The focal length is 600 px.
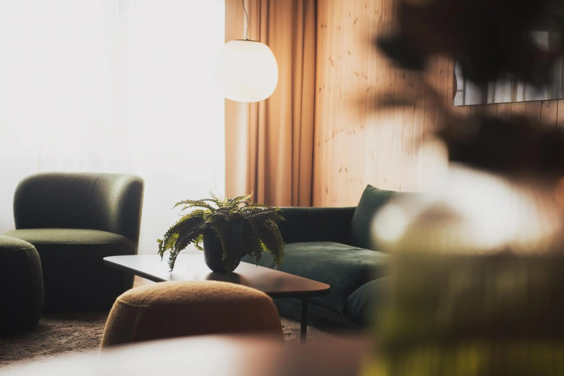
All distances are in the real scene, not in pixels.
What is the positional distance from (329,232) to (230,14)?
2179 mm

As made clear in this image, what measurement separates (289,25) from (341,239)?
7.05 feet

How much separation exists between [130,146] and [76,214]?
3.01ft

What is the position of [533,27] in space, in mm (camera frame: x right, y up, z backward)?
(104, 67, -250)

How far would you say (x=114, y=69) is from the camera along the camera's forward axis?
4.63 metres

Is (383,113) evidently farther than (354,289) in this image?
No

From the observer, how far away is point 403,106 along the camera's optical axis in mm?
262

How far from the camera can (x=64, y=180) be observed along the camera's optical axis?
399 cm

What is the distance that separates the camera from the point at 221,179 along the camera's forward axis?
197 inches

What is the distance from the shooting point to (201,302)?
53.9 inches

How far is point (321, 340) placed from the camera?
9.43 ft

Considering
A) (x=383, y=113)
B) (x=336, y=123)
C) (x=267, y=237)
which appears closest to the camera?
(x=383, y=113)

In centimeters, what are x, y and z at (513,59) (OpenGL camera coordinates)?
(10, 5, -26)

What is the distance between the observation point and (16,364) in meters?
2.37

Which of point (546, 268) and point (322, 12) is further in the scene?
point (322, 12)

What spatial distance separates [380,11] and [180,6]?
4666mm

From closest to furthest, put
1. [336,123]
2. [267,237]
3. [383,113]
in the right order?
[383,113], [267,237], [336,123]

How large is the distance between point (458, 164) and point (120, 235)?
348cm

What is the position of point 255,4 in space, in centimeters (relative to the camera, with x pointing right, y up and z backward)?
(-22, 152, -499)

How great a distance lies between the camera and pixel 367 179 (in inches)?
176

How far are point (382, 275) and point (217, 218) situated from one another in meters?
2.23

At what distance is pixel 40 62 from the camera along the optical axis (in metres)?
4.37
